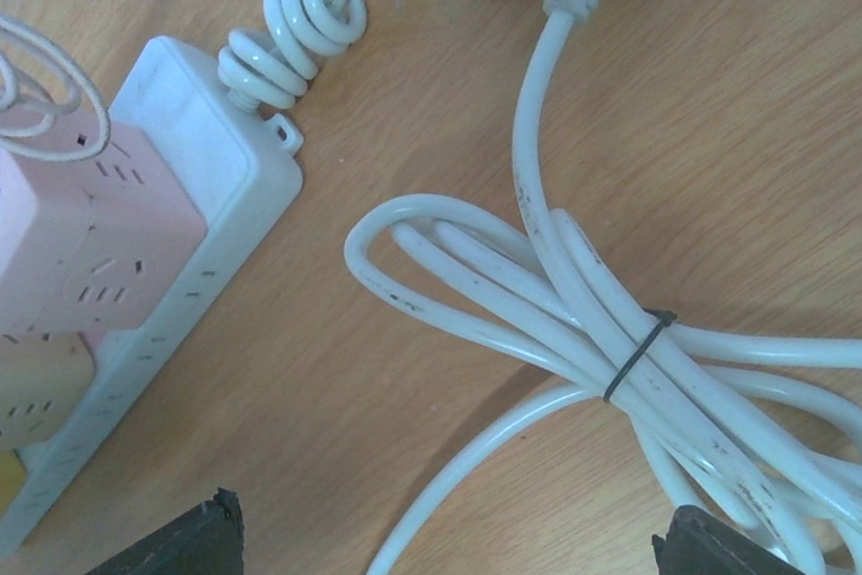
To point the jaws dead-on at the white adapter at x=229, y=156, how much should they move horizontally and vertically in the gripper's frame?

To line the gripper up with the white adapter at x=229, y=156 in its own frame, it should move 8.0 centimetres left and 4.3 centimetres up.

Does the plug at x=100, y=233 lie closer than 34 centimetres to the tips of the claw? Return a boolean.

true

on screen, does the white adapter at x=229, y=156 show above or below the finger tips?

In the photo, the white adapter at x=229, y=156 is above the finger tips.

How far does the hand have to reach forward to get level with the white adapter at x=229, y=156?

The forward offset of the white adapter at x=229, y=156 from the gripper's fingertips along the gripper's pointing direction is 13.4 centimetres.

